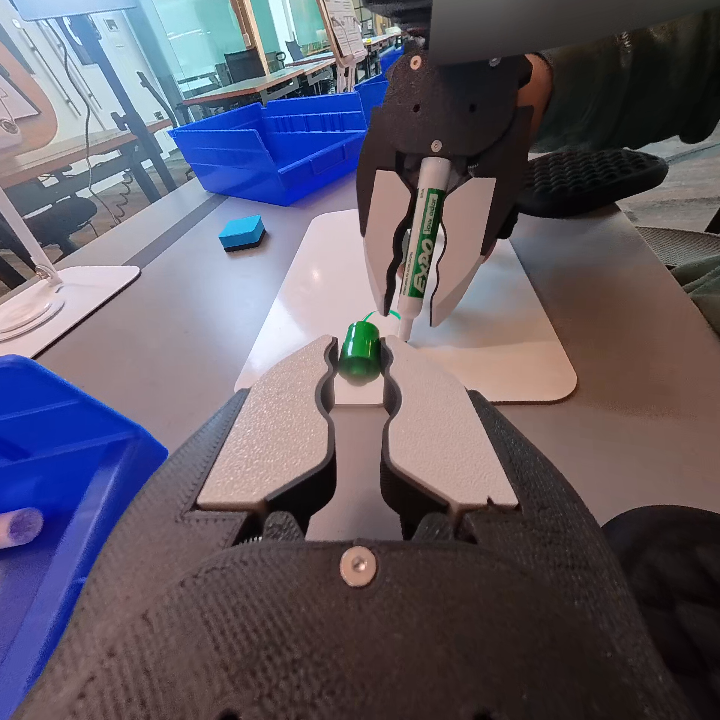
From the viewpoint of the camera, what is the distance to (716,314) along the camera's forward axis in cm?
19.9

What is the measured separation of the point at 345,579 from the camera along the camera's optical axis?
0.162 feet

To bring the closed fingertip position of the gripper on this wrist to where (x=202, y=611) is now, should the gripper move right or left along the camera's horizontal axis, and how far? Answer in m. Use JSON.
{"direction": "left", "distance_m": 0.023}

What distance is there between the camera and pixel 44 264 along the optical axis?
38.1cm

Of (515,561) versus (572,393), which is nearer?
(515,561)

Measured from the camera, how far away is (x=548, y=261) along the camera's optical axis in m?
0.27

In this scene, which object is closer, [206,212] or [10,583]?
[10,583]

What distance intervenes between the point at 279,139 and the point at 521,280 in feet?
2.12

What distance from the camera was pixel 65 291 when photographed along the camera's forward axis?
38.5 cm

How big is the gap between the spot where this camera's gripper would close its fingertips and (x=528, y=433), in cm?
10.9

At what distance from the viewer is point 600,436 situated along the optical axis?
0.16 meters

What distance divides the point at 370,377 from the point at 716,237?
0.52 m

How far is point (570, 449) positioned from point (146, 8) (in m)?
7.19

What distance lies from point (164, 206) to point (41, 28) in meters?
5.53

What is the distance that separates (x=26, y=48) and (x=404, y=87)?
5.89 m

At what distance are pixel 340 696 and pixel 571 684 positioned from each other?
30 millimetres

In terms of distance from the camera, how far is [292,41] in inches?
179.54

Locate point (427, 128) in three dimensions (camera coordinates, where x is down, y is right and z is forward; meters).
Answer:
(-0.130, 0.038, 0.169)

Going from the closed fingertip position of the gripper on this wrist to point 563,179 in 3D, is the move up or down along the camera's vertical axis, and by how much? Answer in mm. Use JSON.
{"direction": "up", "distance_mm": 192}

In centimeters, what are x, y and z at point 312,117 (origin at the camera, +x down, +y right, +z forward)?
(-45.6, -8.9, 56.9)

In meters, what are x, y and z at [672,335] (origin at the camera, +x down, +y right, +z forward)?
(-0.016, 0.204, 0.197)

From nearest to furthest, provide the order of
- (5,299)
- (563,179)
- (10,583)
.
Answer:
(10,583)
(563,179)
(5,299)

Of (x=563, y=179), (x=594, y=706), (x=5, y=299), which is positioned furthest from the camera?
(x=5, y=299)

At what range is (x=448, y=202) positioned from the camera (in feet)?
0.59

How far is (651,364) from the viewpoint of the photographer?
0.18m

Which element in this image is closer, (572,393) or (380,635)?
(380,635)

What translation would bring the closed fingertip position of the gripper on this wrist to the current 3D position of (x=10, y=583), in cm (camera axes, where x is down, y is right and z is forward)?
(12.5, -18.1, 1.3)
